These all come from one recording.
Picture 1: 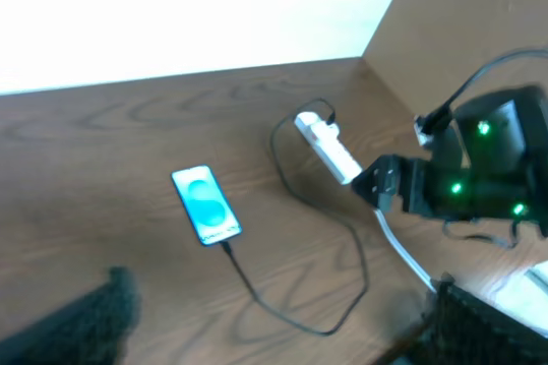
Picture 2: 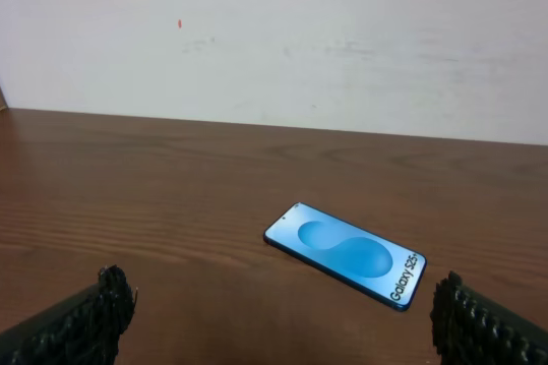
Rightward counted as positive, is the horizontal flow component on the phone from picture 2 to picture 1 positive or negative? Negative
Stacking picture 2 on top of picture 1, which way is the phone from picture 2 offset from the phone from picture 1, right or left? Right
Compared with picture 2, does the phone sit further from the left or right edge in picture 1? Right
